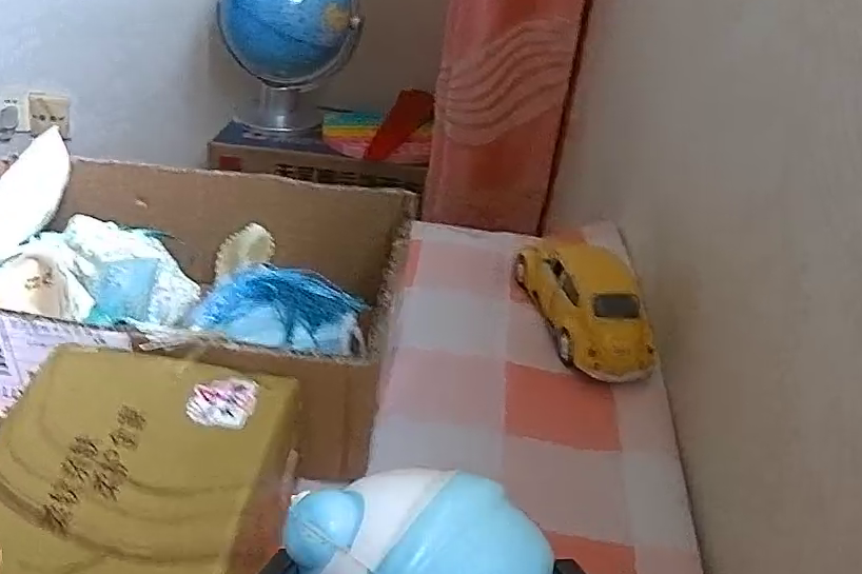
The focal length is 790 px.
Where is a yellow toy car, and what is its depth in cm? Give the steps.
Pixel: (588, 312)
Endpoints: (546, 326), (638, 290)
Size in the image = √((638 − 546)² + (326 − 290)²) = 99 px
Actual size ≈ 5.2 cm
Distance = focal length × actual size / size in the image = 790 × 5.2 / 99 = 41.5 cm
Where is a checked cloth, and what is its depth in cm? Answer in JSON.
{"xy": [541, 407], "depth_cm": 36.7}
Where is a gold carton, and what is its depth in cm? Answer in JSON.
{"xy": [98, 501], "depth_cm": 20.9}
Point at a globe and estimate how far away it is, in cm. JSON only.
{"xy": [288, 17], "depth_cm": 97.4}
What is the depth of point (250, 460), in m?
0.23
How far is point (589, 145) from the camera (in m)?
0.71
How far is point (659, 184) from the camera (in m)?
0.45
